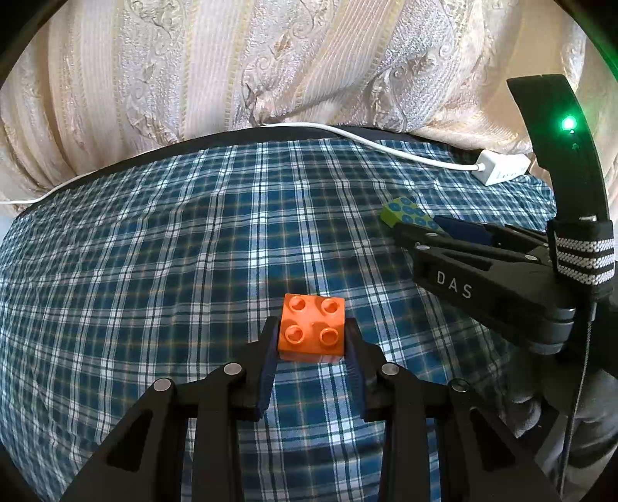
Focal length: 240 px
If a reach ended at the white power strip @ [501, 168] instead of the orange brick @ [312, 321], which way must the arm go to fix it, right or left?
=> Left.
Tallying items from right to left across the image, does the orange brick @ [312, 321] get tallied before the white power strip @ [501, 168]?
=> No.
